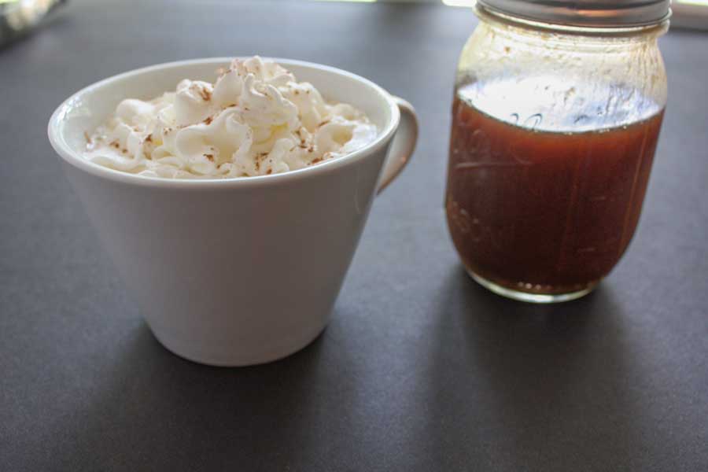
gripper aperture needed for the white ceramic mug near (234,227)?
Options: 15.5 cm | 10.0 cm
10.0 cm
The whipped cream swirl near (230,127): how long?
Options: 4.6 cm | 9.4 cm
9.4 cm
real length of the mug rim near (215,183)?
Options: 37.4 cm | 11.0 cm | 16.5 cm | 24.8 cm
11.0 cm
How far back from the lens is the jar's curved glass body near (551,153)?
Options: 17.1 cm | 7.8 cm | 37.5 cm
37.5 cm
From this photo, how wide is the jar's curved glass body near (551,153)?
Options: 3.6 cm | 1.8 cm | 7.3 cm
7.3 cm
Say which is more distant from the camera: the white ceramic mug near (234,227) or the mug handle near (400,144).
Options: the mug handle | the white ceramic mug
the mug handle
